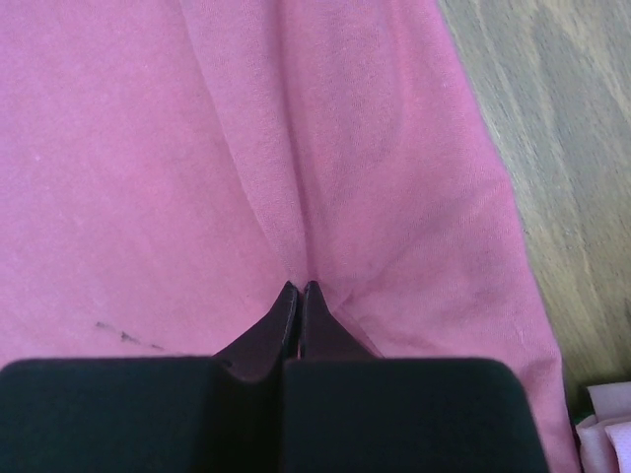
Q1. Tell me how far the end effector's fingertips are from the pink cloth at (204,153). I need it in centimetres.
A1. My estimate: 7.0 centimetres.

